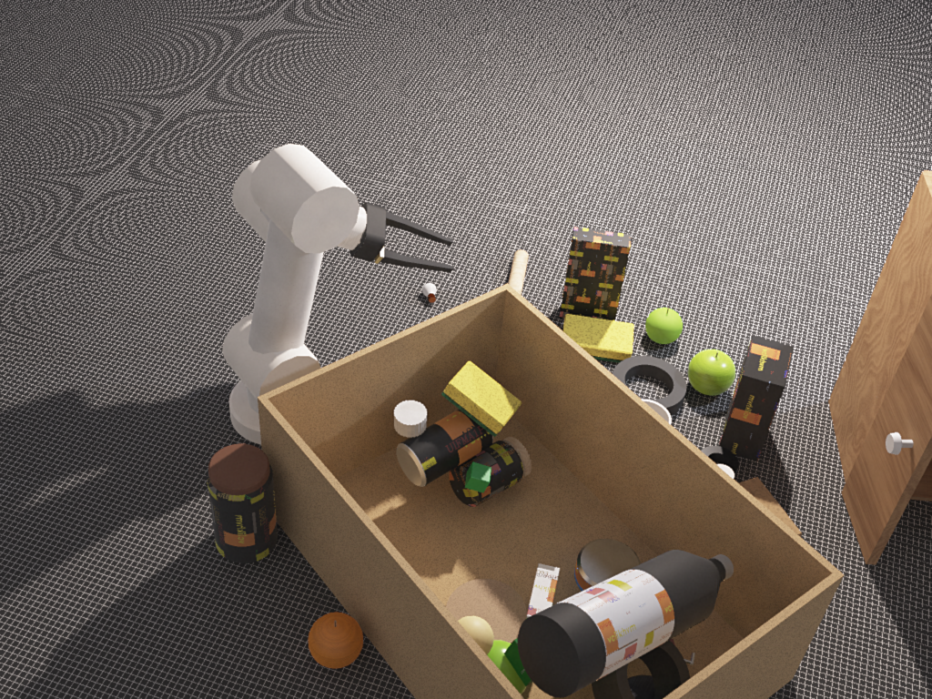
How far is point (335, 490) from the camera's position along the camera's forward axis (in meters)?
1.319

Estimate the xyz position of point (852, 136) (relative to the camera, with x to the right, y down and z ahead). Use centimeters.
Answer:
(80.1, -44.2, 237.0)

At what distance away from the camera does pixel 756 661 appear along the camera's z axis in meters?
1.261

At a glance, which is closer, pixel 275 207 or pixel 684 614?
pixel 684 614

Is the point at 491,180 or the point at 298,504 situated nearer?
the point at 298,504

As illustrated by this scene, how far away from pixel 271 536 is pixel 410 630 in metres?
0.280

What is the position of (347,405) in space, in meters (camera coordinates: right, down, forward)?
(-0.159, 0.075, 1.525)

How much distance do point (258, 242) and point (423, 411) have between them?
2.017ft

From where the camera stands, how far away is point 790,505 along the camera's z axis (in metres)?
1.633

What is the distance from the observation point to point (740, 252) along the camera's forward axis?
205.6 centimetres

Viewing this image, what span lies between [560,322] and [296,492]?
62.3 centimetres

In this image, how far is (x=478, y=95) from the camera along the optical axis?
2.389 metres

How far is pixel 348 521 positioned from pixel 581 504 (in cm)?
40.9

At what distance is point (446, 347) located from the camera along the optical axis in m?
1.589

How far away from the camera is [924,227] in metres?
1.468

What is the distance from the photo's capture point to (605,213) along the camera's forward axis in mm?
2115

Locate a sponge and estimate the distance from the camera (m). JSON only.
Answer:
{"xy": [601, 337], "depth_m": 1.828}

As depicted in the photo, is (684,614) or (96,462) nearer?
(684,614)
